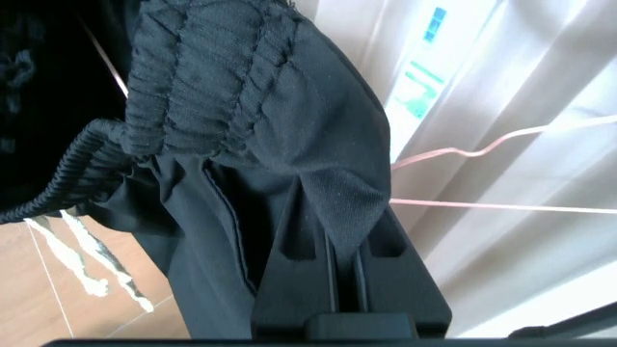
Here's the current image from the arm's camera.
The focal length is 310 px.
[request] Need depth of the spot at pixel [77, 295] from the camera.
[A] 211.9 centimetres
[B] 107.5 centimetres
[C] 417.6 centimetres
[D] 54.6 centimetres
[reply] B
[request] Estimate the distance from the camera to the spot at pixel [549, 223].
[A] 50.4 centimetres
[B] 84.7 centimetres
[reply] A
[request] The spot at pixel [463, 176] is how far from the camera?
[A] 182.7 centimetres
[B] 60.3 centimetres
[C] 105.0 centimetres
[reply] B
[request] What is the distance between the camera and the spot at pixel [497, 322]?
[A] 63.0 centimetres
[B] 35.3 centimetres
[C] 112.3 centimetres
[D] 200.2 centimetres
[reply] A
